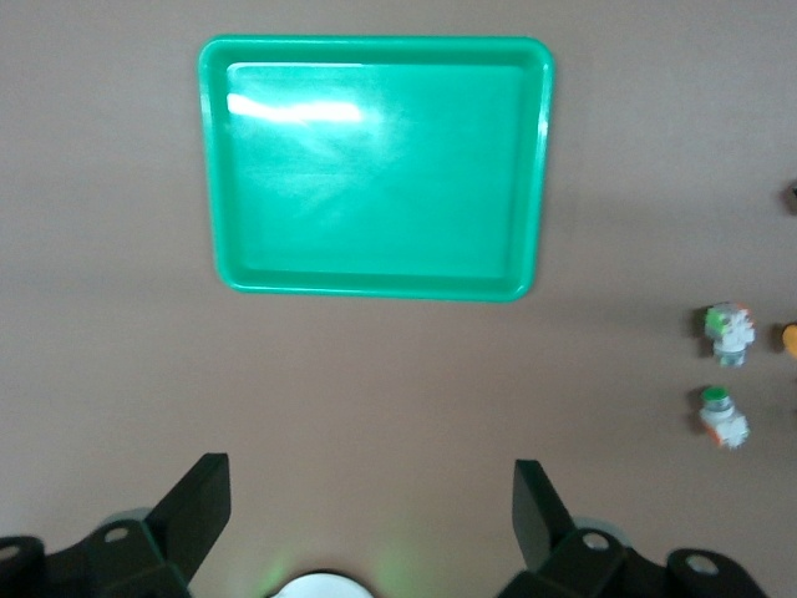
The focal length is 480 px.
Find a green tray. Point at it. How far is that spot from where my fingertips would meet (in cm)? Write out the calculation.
Where the fingertips would meet: at (372, 486), depth ≈ 16.4 cm
Green tray: at (377, 162), depth ≈ 49.9 cm
Ahead = object depth - fingertip depth = 49.9 - 16.4 = 33.5 cm
Right of the fingertips ≈ -1.5 cm
Down from the fingertips ≈ -20.9 cm
Total distance = sqrt(ahead^2 + right^2 + down^2) = sqrt(33.5^2 + (-1.5)^2 + (-20.9)^2) = 39.5 cm
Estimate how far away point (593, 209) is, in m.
0.503
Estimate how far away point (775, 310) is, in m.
0.527
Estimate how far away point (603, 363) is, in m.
0.555
